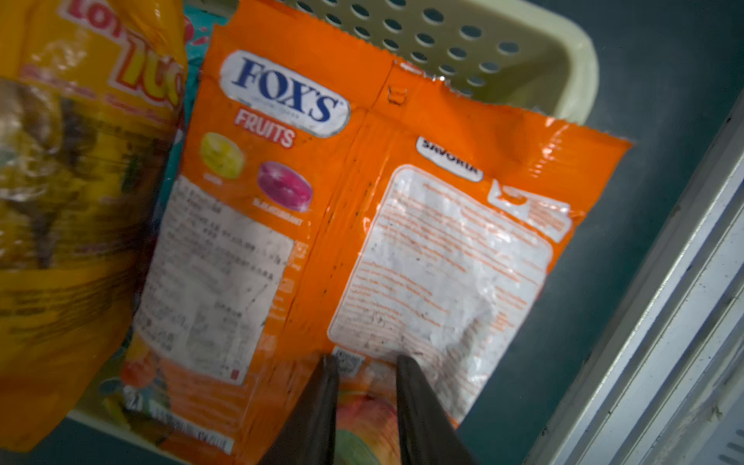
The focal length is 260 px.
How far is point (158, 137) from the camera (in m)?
0.097
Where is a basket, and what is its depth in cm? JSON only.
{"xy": [510, 52], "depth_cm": 9.6}
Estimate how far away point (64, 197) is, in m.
0.076
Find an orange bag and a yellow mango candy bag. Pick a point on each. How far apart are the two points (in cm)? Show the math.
Orange bag: at (378, 207), depth: about 8.1 cm
Yellow mango candy bag: at (94, 60), depth: about 7.3 cm
Difference across the image: about 8.9 cm
Depth difference = 8.1 - 7.3 = 0.8 cm
Distance = sqrt(difference across the image^2 + depth difference^2) = sqrt(8.9^2 + 0.8^2) = 8.9 cm
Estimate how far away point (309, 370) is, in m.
0.090
